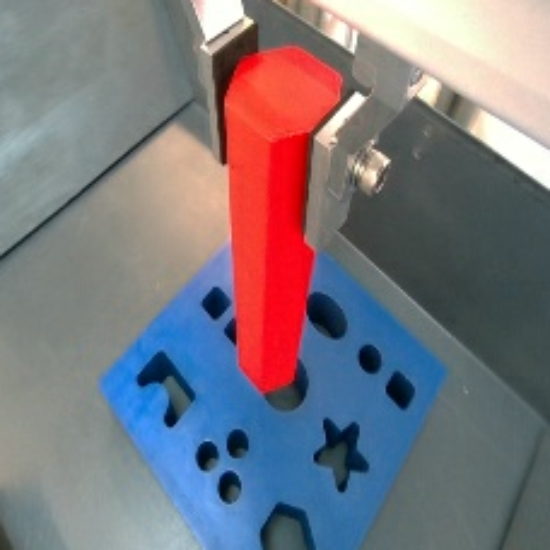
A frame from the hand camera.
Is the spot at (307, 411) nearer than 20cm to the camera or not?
no
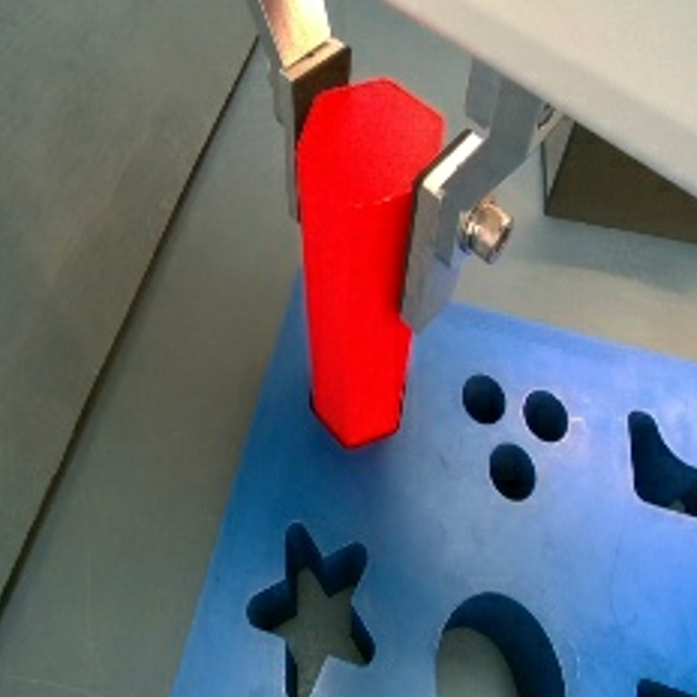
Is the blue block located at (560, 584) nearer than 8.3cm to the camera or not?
no
